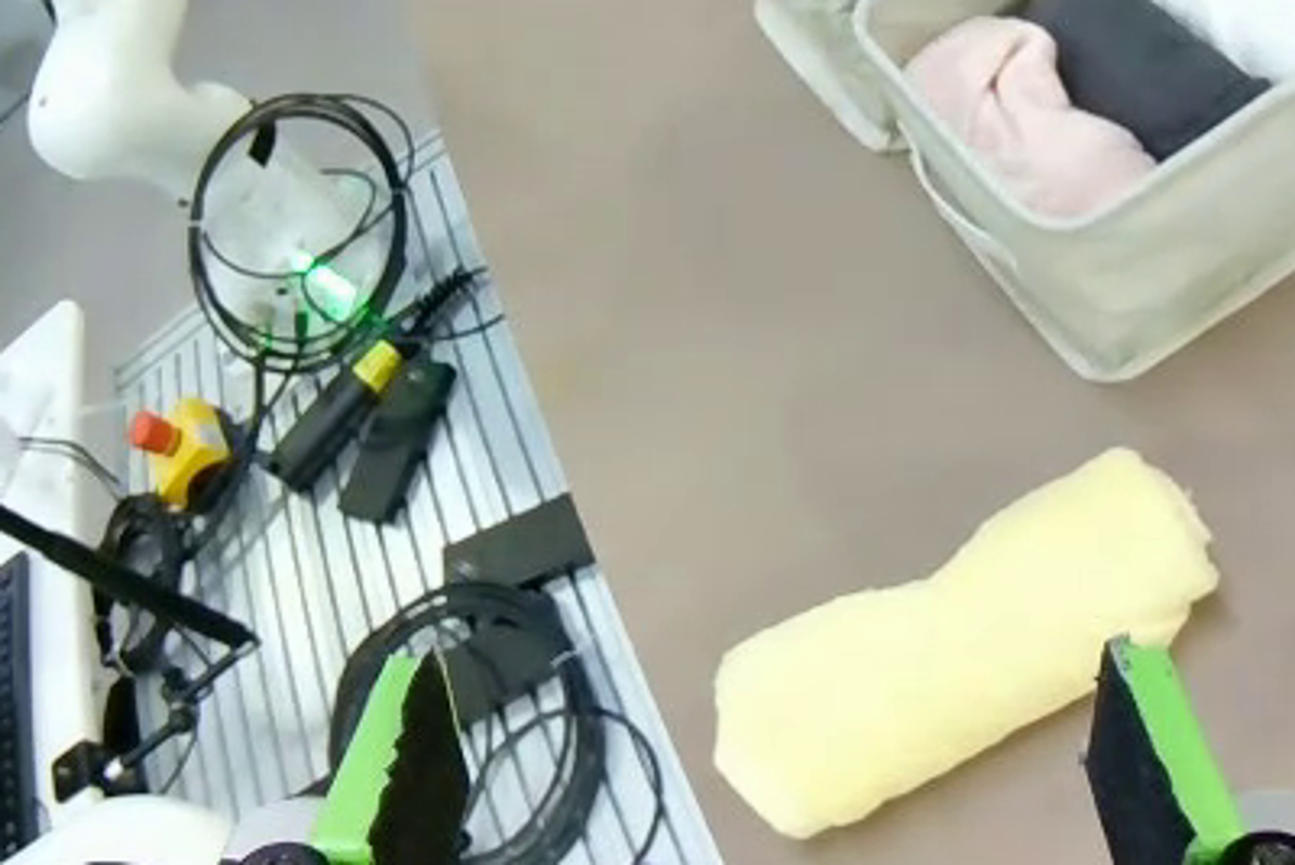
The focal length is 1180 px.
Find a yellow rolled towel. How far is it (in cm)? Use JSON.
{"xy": [966, 643], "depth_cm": 48.8}
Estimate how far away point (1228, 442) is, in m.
0.56
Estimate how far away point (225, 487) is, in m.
1.01
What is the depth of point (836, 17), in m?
0.67
